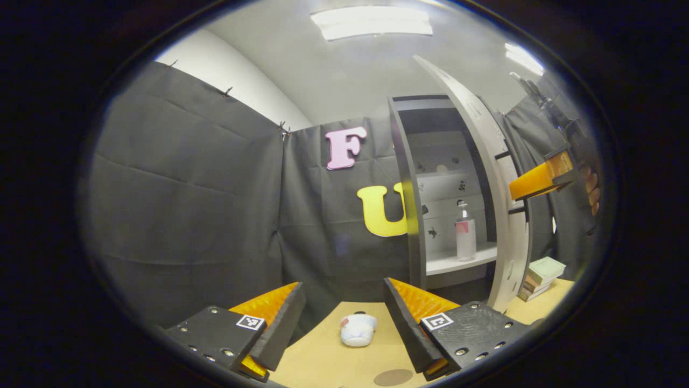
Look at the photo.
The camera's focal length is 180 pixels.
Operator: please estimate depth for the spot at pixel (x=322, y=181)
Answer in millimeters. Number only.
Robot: 1113
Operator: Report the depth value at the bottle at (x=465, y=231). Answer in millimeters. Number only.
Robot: 406
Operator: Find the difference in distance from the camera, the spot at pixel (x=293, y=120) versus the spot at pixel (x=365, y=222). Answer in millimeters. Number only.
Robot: 1334
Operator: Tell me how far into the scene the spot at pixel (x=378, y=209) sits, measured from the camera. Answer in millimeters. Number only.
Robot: 950
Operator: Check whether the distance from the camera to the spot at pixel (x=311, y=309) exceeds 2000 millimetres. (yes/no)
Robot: no
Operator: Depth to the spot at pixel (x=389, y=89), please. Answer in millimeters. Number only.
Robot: 2072
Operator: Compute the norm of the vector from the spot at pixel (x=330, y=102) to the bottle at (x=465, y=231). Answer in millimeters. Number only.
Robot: 2809
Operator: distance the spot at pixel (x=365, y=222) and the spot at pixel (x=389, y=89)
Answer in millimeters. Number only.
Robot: 2358
